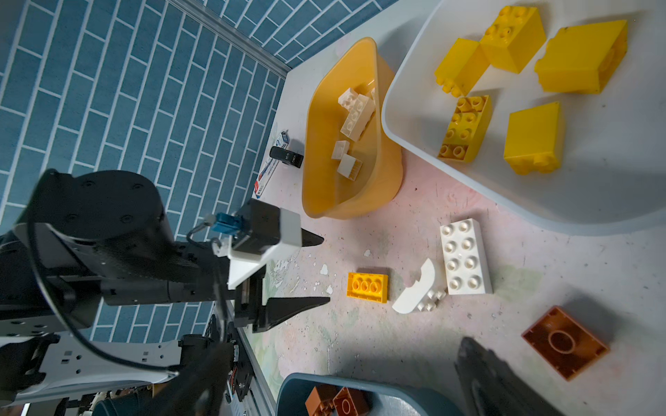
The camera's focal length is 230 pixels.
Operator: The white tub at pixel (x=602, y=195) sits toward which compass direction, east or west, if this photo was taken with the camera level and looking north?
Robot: East.
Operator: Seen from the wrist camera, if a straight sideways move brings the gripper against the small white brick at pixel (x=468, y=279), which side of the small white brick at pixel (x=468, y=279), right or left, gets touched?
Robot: Left.
